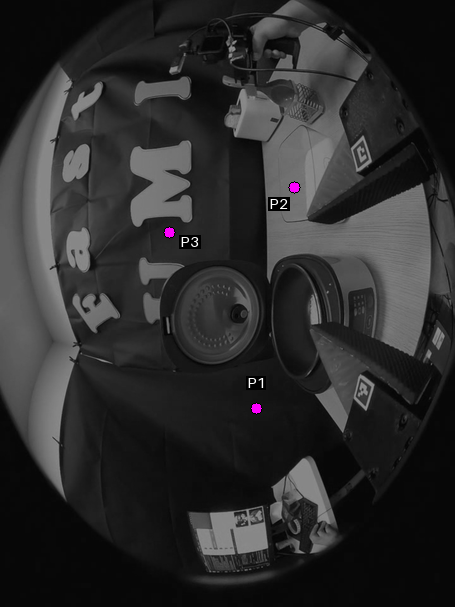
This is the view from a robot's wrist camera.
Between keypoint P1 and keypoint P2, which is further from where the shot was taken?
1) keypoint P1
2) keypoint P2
1
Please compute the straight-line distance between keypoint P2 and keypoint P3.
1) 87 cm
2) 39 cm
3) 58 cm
3
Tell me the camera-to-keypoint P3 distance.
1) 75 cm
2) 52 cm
1
